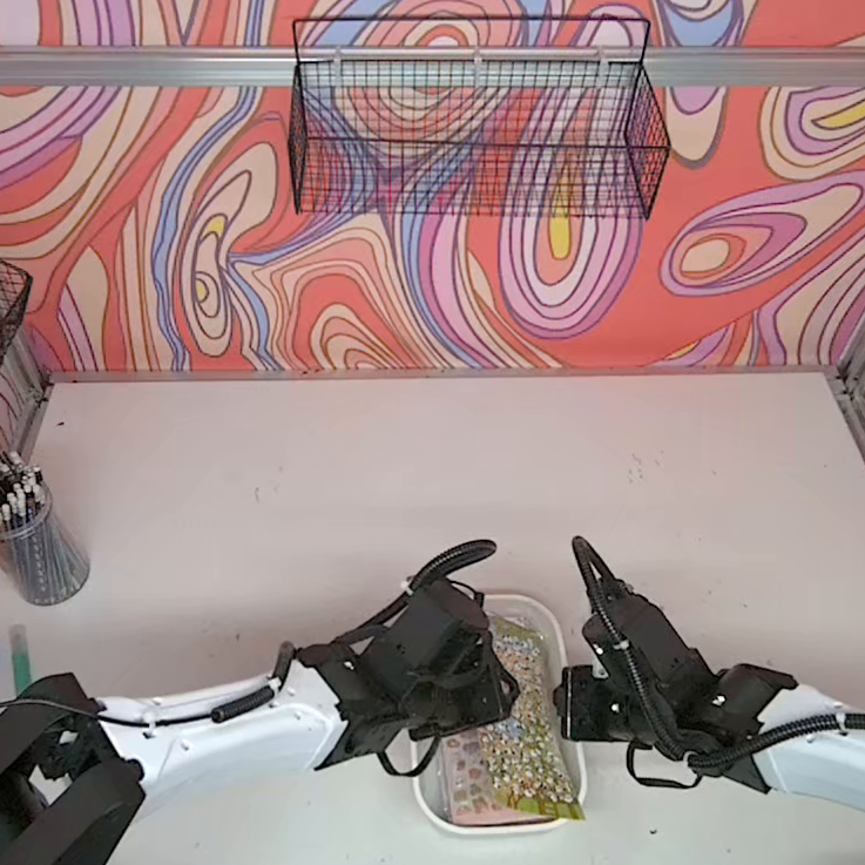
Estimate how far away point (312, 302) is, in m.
1.176
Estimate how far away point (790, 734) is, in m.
0.576
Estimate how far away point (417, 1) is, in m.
0.887
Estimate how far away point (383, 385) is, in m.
1.260
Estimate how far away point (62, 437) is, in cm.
117.9
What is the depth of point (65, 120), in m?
0.973
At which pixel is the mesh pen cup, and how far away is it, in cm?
(54, 566), 96.3 cm
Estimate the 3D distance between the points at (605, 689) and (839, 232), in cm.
70.2
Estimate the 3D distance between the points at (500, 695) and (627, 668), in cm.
11.8
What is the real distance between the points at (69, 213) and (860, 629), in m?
1.062
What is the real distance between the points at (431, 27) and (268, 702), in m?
0.716
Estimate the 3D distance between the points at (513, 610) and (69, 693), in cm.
55.0
